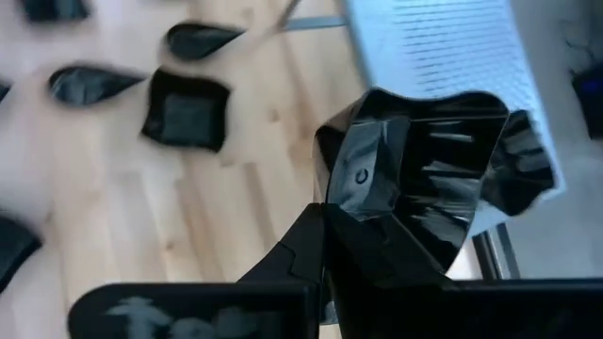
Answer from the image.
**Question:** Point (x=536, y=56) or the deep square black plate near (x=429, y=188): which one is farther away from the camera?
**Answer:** Point (x=536, y=56).

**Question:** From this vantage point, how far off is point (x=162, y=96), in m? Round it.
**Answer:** 0.34 m.

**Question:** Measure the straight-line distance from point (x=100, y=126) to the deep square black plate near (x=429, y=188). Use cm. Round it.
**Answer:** 34 cm.

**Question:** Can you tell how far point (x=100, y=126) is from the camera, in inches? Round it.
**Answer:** 13 in.

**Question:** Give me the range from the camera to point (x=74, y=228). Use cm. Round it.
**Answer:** 31 cm.

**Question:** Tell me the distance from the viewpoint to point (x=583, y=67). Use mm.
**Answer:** 2195 mm.

